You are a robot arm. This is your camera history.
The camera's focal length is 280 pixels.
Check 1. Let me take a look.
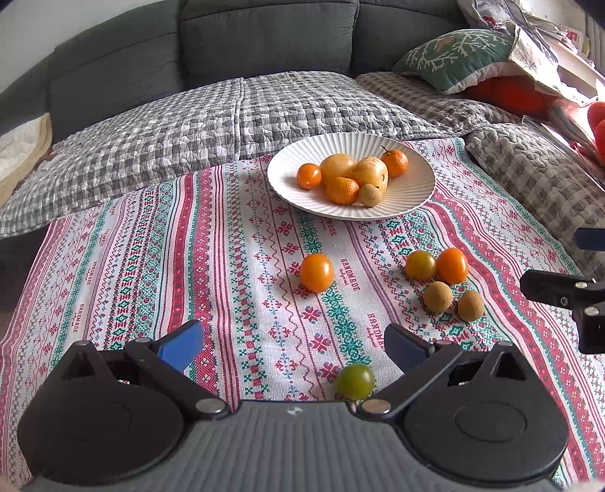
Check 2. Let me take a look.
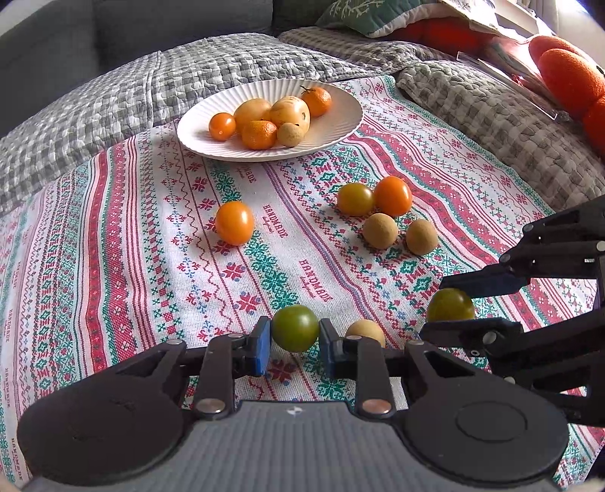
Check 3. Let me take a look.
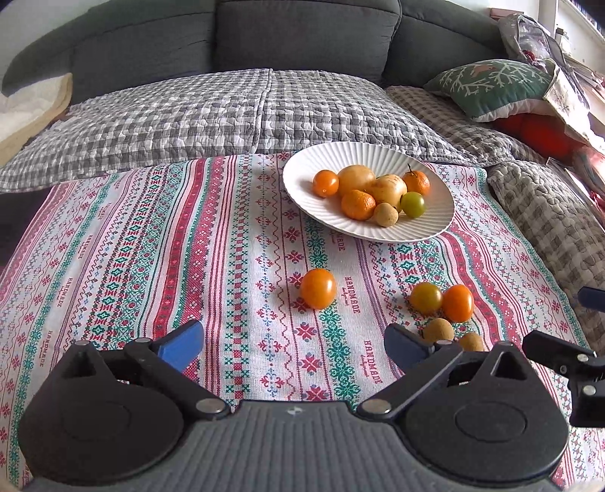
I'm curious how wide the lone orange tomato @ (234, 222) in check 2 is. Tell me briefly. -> It measures about 3.1 cm.
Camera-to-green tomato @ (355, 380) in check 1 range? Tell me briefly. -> 18.2 cm from the camera.
